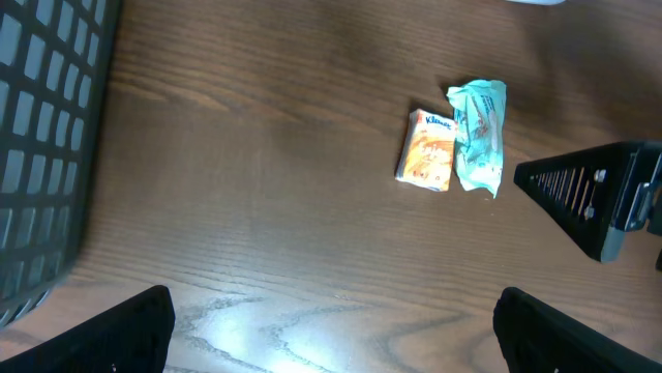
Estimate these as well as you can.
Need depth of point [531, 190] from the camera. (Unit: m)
approx. 0.227 m
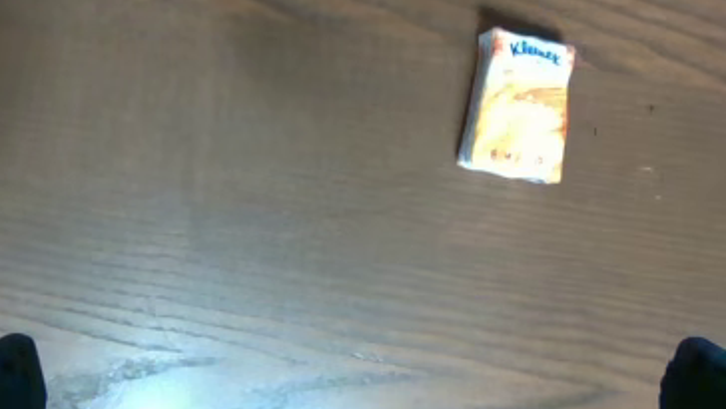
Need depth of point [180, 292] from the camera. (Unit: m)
approx. 0.340 m
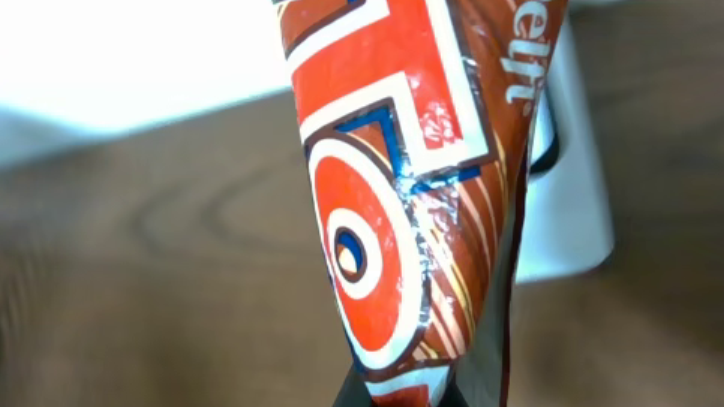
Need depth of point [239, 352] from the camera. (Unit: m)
approx. 0.301 m
